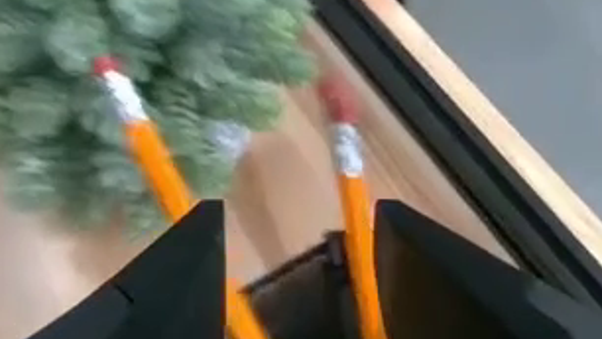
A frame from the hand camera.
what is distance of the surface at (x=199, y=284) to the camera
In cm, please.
Roughly 7.8 centimeters.
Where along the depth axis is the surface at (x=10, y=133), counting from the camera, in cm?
Roughly 20.2 centimeters.
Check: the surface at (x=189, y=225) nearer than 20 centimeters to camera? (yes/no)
yes
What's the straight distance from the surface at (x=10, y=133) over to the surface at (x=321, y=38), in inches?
Roughly 7.3 inches in a straight line.
